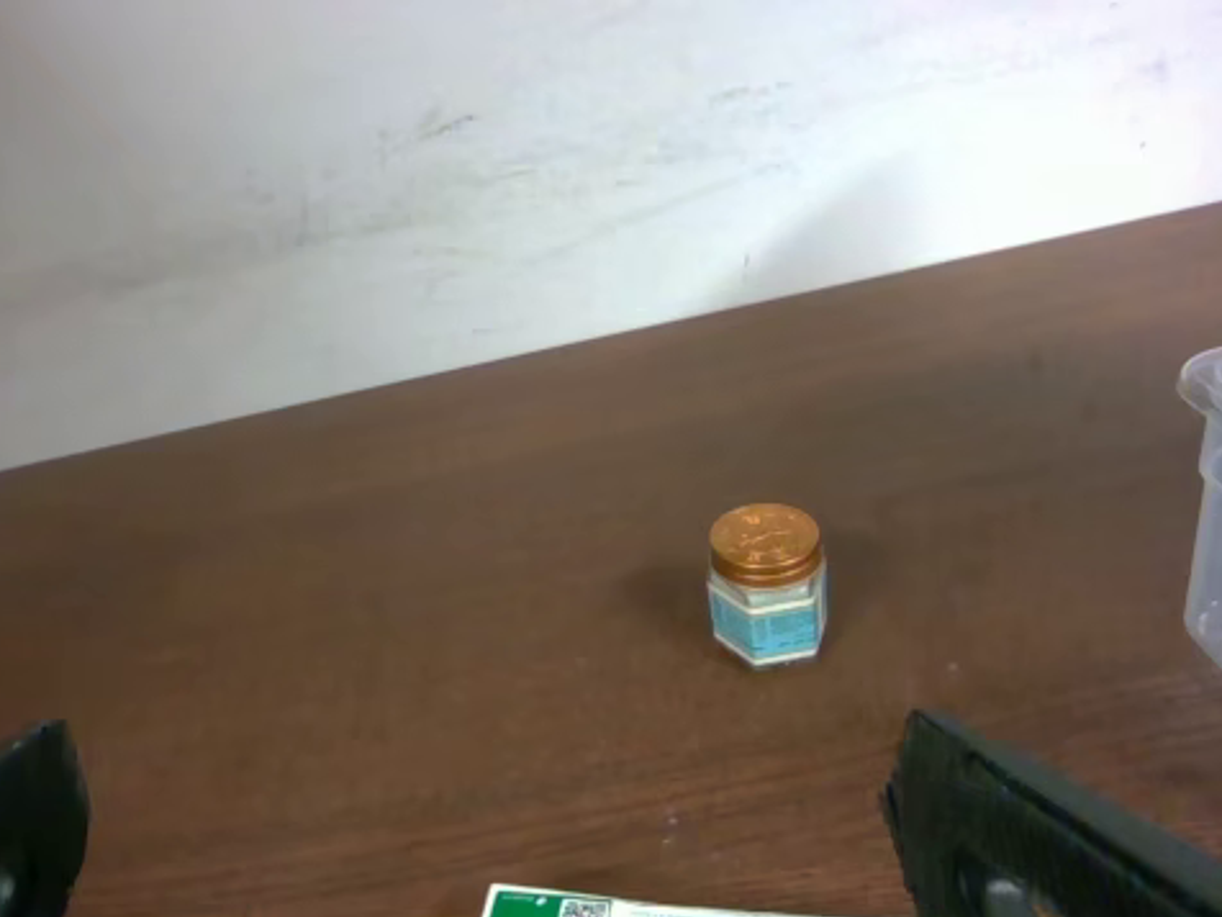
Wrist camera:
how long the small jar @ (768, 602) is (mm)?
61
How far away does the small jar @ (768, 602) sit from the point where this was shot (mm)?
300
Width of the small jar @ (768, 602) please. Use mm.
41
